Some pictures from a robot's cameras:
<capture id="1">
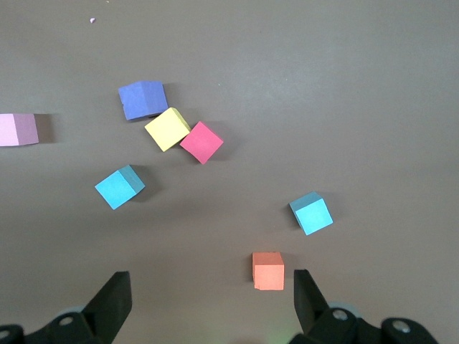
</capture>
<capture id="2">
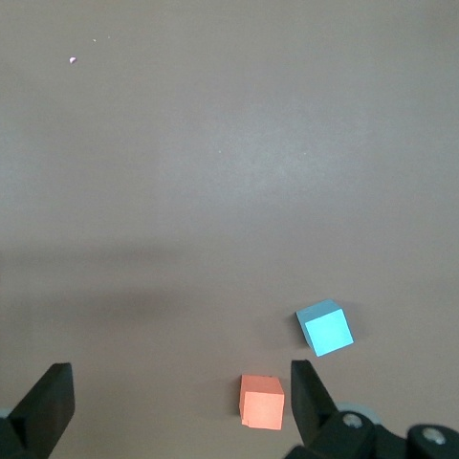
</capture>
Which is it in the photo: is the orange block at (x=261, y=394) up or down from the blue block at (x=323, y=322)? Down.
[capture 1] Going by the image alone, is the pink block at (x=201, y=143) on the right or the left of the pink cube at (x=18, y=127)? Right.
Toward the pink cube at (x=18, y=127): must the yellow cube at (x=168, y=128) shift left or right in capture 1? Left.
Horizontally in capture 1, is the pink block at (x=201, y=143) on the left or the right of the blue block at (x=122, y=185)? Right.
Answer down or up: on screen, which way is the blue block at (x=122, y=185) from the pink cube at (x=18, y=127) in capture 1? Down.
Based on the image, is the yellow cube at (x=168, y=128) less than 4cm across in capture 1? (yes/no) No.
